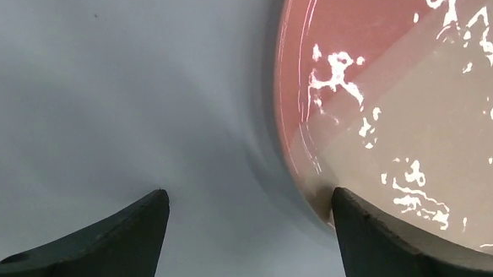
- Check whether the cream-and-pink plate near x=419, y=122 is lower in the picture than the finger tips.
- No.
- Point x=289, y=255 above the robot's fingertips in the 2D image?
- No.
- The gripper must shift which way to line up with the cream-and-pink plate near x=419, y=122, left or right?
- Right for the cream-and-pink plate near x=419, y=122.
